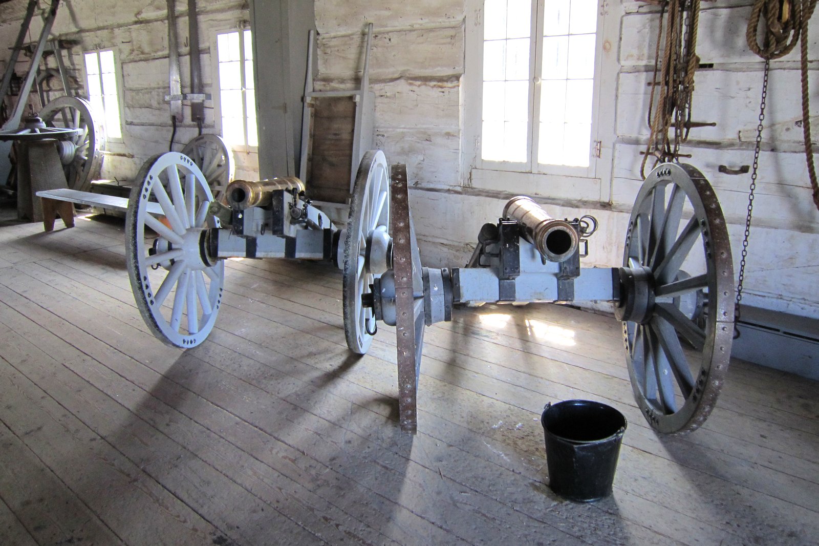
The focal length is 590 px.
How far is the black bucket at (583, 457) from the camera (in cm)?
189.8
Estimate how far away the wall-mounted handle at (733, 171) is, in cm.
299.4
